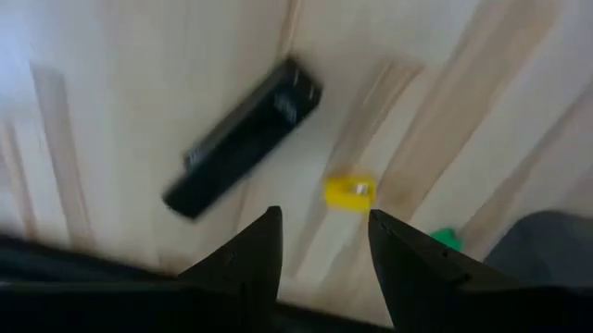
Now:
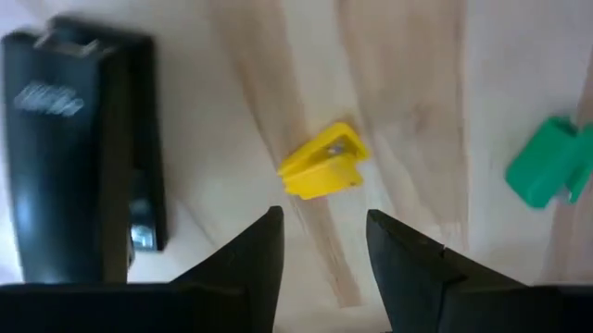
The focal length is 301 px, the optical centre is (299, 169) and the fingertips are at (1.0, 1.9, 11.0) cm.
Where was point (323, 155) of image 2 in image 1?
[355, 190]
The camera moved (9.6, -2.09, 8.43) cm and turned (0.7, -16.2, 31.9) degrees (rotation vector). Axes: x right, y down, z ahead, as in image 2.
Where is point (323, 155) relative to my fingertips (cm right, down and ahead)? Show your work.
Same point in image 1: (355, 190)
Lens distortion: small
Corrected for the turn = (355, 190) rotated by (-0.7, 16.2, -31.9) degrees = (450, 135)
Shift in x = 450 - 323 = 127 px
Pixels from centre = 450 - 299 = 151 px
Depth = (focal length * move right - pixels from centre * move ahead) / shift = (301 * 9.6 - 151 * 8.43) / 127 = (2889.6 - 1272.93) / 127 = 1616.67 / 127 = 12.7 cm
Right of the camera = (x - centre x) * depth / focal length = (323 - 299) * 12.7 / 301 = 1.0 cm
Down from the camera = (y - centre y) * depth / focal length = (155 - 169) * 12.7 / 301 = -0.6 cm
From the fingertips = (right, down, depth) - fingertips = (1.0, -0.6, 12.7) - (1.0, 1.9, 11.0) = (0.0, -2.5, 1.7) cm
Between the fingers? no
